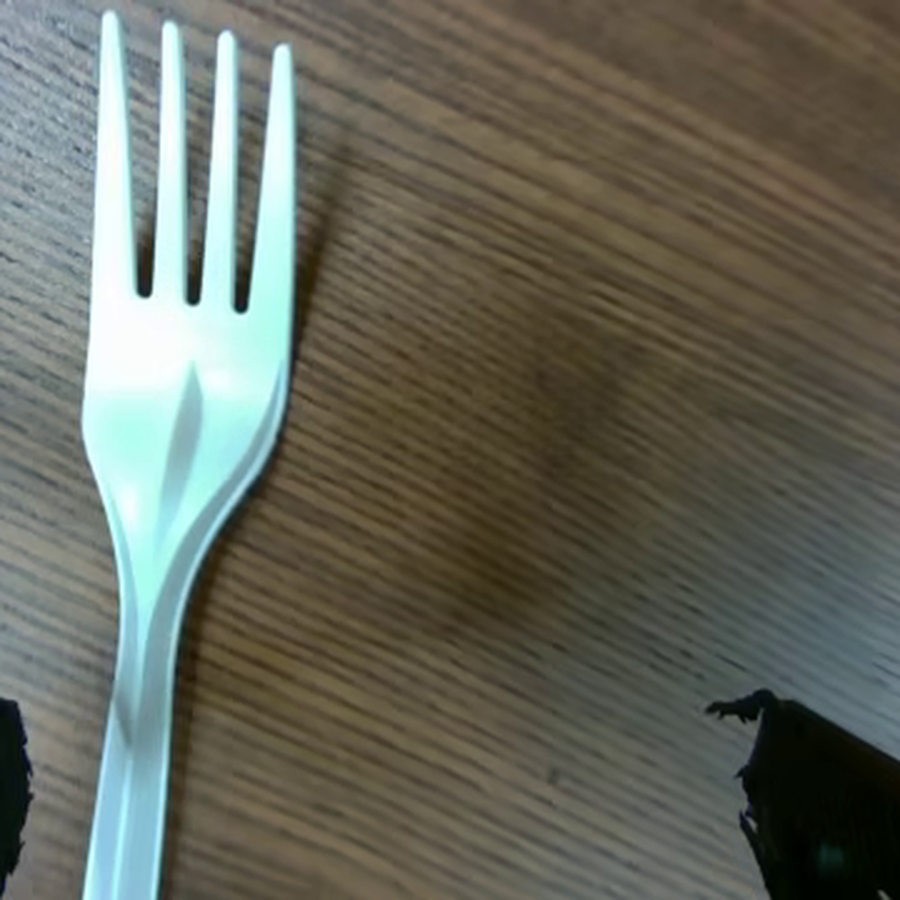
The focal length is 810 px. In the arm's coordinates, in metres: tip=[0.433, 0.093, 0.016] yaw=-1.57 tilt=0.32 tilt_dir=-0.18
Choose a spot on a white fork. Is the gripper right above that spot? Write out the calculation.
White fork: at (188, 361)
Spot straight below the gripper: (377, 646)
Gap right in the picture: about -0.027 m
Gap up in the picture: about 0.043 m
Picture right, in the arm's axes = (cos(yaw), sin(yaw)) = (cos(-1.57), sin(-1.57)) = (0.001, -1.000)
Picture up, in the arm's axes = (-sin(yaw), cos(yaw)) = (1.000, 0.001)
Move = gap right * picture right + gap up * picture up = -0.027 * (0.001, -1.000) + 0.043 * (1.000, 0.001) = (0.043, 0.027) m
Goal = tip + move = (0.433, 0.093) + (0.043, 0.027) = (0.476, 0.120) m
Length of the move = sqrt(0.043^2 + 0.027^2) = 0.051 m
Lined up (within 0.02 m)? 0.051 >= 0.02, so no
